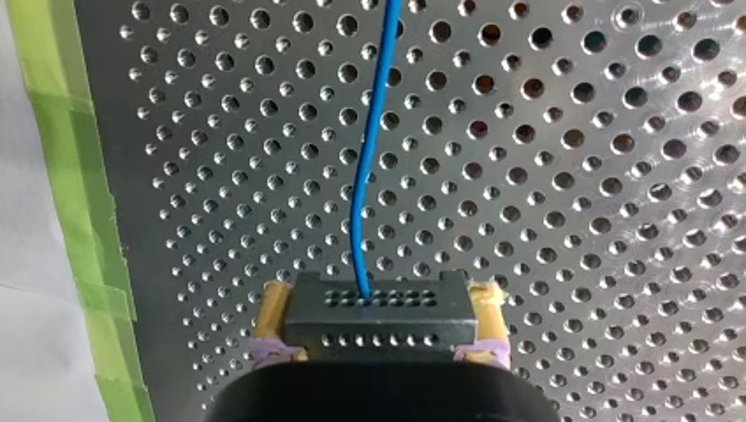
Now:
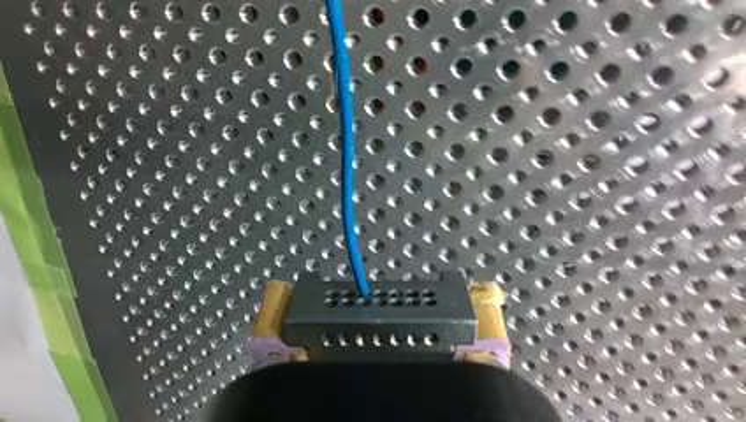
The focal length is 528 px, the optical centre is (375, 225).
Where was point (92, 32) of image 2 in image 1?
[202, 40]
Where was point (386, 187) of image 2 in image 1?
[520, 220]
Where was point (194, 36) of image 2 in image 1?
[324, 50]
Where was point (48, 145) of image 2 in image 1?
[129, 159]
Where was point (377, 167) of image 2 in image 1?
[514, 200]
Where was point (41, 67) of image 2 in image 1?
[133, 74]
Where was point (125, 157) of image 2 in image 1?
[220, 176]
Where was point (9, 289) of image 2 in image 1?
[57, 308]
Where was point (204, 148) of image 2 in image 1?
[315, 171]
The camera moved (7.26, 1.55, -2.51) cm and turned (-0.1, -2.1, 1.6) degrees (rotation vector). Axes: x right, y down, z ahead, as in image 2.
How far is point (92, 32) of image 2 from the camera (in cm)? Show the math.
Match in image 1: (202, 40)
Lens distortion: small
Corrected for the turn = (202, 40) rotated by (0.1, 2.1, -1.6) degrees = (218, 46)
Shift in x = 218 - 92 = 126 px
Pixels from centre = 218 - 375 = -157 px
Depth = (focal length * move right - pixels from centre * move ahead) / shift = (528 * 7.26 - (-157) * (-2.51)) / 126 = (3833.28 - 394.07) / 126 = 3439.21 / 126 = 27.3 cm
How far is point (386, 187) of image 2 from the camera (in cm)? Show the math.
Match in image 1: (520, 220)
Lens distortion: small
Corrected for the turn = (520, 220) rotated by (0.1, 2.1, -1.6) degrees = (541, 215)
Shift in x = 541 - 386 = 155 px
Pixels from centre = 541 - 375 = 166 px
Depth = (focal length * move right - pixels from centre * move ahead) / shift = (528 * 7.26 - 166 * (-2.51)) / 155 = (3833.28 - (-416.66)) / 155 = 4249.94 / 155 = 27.4 cm
